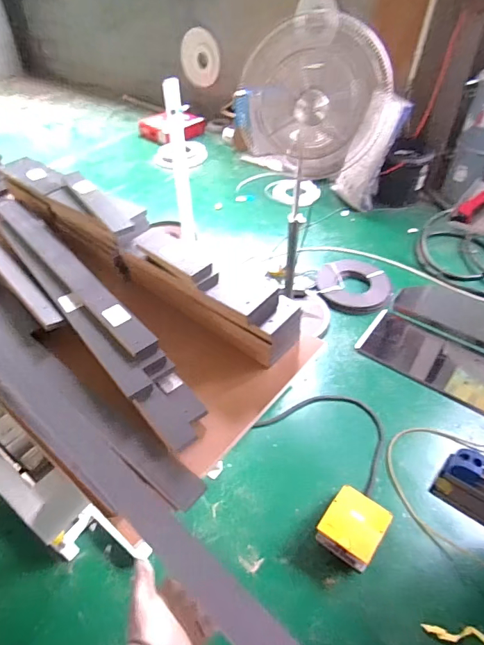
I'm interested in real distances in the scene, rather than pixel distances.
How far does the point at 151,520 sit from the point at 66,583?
0.924 meters

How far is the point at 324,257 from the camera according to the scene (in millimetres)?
2608

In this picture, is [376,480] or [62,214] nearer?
[62,214]

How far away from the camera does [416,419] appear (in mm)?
1854

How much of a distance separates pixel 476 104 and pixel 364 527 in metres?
2.329

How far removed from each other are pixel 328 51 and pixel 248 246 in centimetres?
131.9

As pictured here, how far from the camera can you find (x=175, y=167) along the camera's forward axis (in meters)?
1.892

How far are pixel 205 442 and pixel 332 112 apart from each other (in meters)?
1.169

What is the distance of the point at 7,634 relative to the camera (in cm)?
121.4

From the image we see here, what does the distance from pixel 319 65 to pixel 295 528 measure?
151.7 cm

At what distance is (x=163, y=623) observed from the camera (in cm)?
52.2

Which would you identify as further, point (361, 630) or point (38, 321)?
point (361, 630)

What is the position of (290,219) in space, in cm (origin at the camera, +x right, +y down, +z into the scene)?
(20.4, -43.2, 178.9)

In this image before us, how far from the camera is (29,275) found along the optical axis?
3.582 ft

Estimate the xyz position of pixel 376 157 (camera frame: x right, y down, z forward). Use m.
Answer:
(0.827, -1.015, 2.617)

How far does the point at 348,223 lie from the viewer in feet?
9.037

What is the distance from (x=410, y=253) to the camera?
270.4 cm

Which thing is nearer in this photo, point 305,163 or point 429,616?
point 429,616

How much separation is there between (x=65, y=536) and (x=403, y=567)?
42.77 inches

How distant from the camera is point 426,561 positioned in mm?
1389

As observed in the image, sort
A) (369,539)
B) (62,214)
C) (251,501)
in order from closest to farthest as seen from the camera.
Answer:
(62,214) → (369,539) → (251,501)

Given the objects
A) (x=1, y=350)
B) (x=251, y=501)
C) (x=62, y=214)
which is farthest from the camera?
(x=251, y=501)

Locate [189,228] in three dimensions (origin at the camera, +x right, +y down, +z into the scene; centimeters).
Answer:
(-25.9, -46.4, 208.1)
